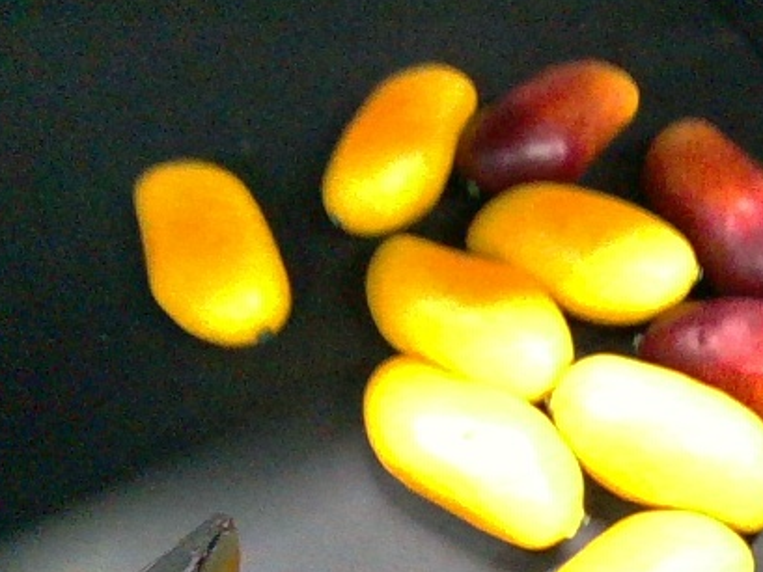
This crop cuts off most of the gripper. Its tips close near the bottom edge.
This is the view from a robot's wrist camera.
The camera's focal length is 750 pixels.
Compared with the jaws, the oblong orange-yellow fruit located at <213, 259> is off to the left.
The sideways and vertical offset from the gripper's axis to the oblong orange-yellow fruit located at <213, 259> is 14 centimeters left and 6 centimeters down.
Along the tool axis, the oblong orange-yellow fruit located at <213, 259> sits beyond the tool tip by 27 centimeters.
